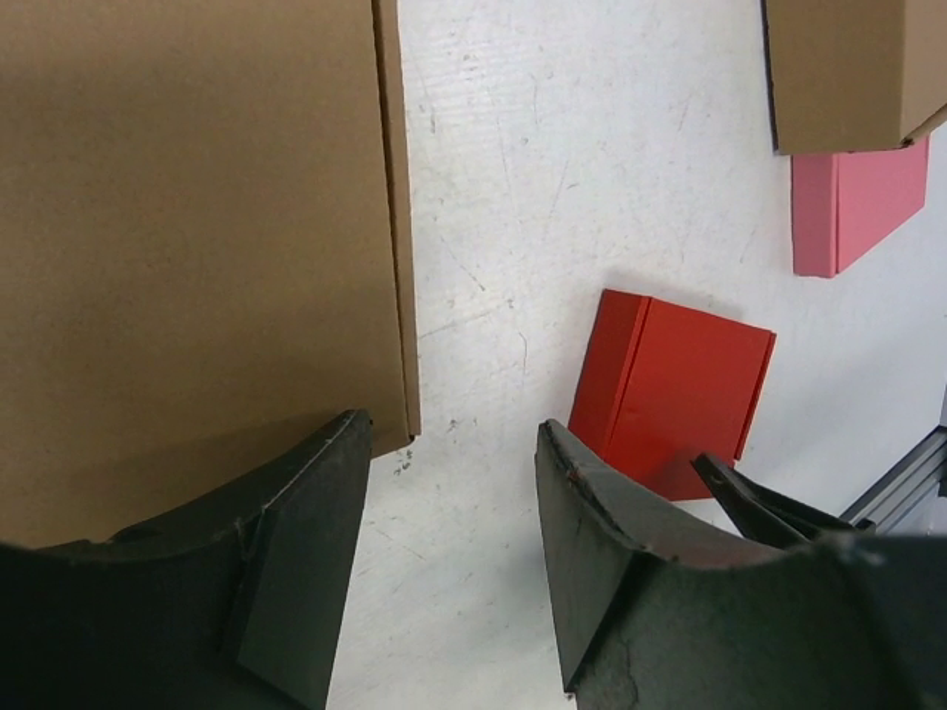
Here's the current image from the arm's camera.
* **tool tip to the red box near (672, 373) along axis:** 10.2 centimeters.
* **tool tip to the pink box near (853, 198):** 33.4 centimeters.
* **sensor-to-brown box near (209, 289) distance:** 12.5 centimeters.
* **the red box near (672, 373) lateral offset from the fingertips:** Right 10.5 centimeters.
